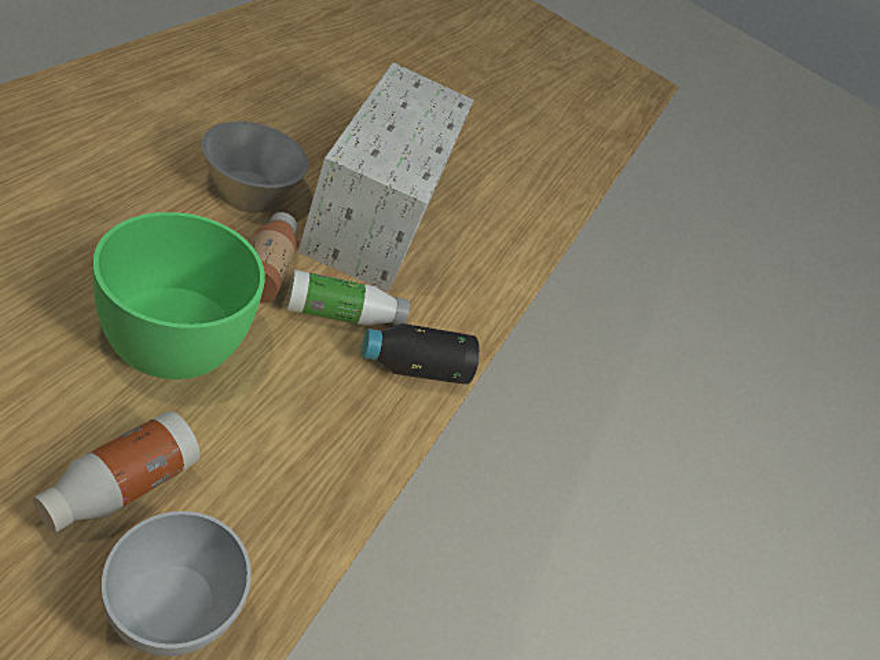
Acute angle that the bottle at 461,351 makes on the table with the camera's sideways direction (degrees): 6
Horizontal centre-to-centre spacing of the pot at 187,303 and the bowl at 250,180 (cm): 24
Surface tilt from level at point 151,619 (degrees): 0
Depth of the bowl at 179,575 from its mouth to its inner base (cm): 5
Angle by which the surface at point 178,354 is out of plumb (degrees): 5
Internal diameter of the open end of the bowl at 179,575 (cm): 9
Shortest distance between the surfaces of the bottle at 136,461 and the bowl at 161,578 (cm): 3
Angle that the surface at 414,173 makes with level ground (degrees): 0
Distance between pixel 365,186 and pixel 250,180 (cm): 20
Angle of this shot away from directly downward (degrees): 47
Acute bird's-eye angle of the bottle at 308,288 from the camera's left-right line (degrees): 4
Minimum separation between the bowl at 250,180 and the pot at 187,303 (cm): 11
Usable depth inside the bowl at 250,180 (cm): 5
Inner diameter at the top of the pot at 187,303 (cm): 13
